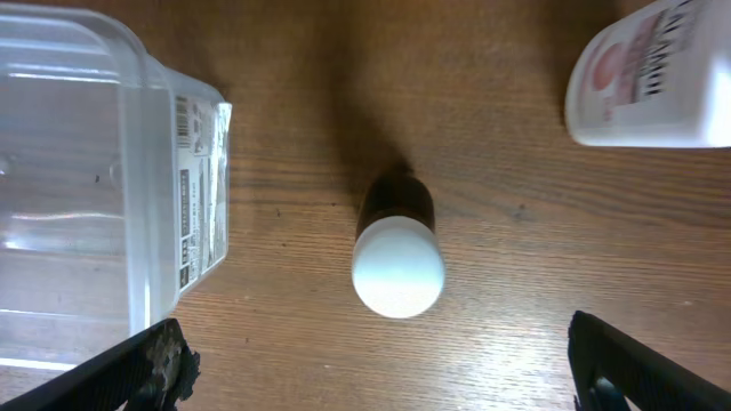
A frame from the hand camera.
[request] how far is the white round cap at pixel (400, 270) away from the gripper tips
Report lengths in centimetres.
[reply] 2.6 centimetres.
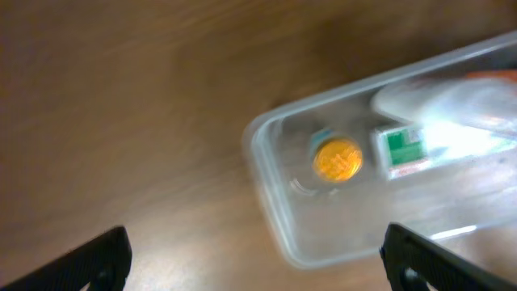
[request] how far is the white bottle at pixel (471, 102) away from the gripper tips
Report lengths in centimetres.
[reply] 15.6 centimetres.
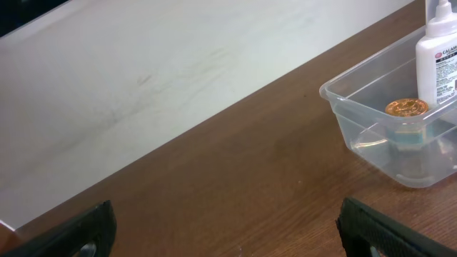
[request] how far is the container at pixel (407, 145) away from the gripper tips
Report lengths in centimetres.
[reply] 20.3 centimetres.
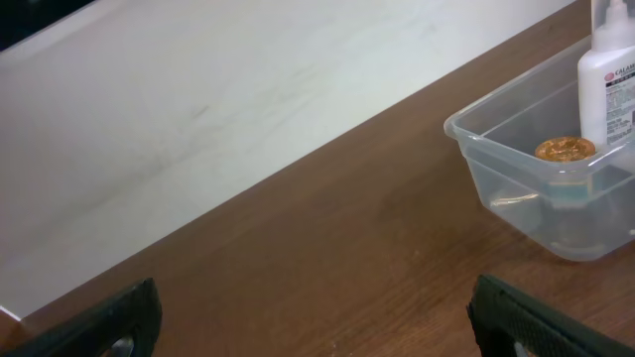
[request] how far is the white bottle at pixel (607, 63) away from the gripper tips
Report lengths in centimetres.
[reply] 31.5 centimetres.
